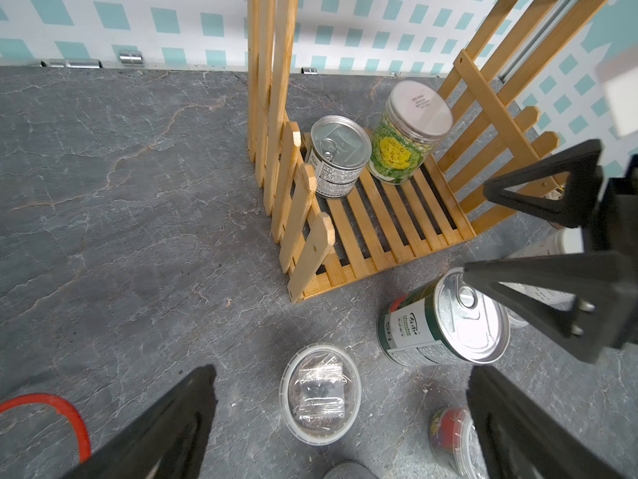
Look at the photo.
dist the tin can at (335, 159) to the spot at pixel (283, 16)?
around 0.154 metres
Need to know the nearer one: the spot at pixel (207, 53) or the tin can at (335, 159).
the tin can at (335, 159)
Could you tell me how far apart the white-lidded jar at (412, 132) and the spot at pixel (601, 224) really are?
around 0.187 metres
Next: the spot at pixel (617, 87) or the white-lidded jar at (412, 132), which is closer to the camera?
the spot at pixel (617, 87)
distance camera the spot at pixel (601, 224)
around 0.178 metres
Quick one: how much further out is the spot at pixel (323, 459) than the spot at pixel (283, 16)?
around 0.103 metres
